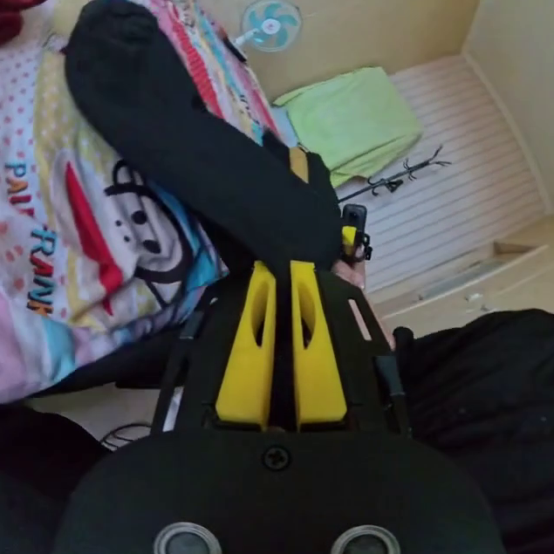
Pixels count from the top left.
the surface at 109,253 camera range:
0.20m
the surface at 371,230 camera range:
2.30m
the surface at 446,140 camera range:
1.91m
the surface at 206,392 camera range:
0.07m
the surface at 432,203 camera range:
2.09m
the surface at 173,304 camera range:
0.27m
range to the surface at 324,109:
1.89m
